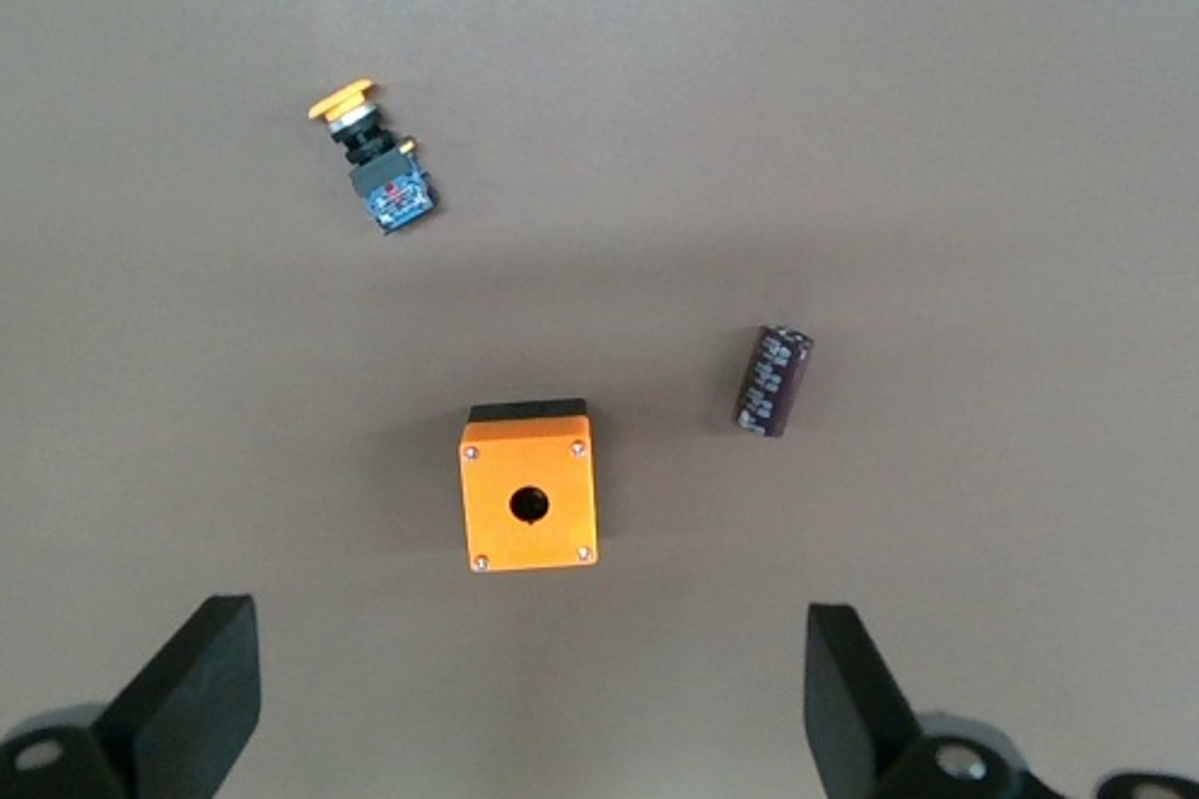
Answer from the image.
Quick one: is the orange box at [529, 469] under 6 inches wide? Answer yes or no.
yes
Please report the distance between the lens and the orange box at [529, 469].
Close to 51.5 centimetres.
